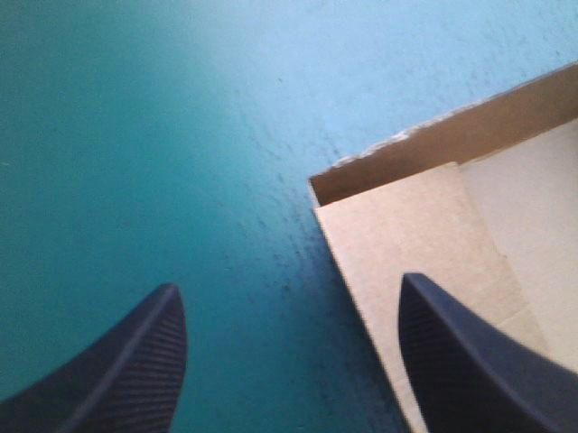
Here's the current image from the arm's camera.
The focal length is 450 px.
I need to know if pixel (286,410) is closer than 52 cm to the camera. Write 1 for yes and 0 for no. 1
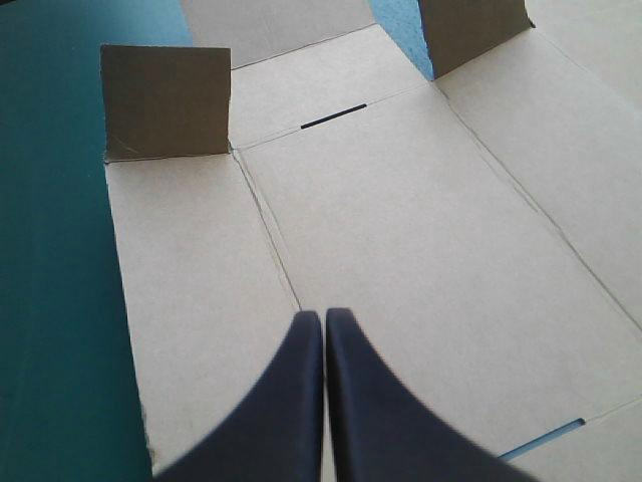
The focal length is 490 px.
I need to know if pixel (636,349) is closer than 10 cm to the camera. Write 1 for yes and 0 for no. 0
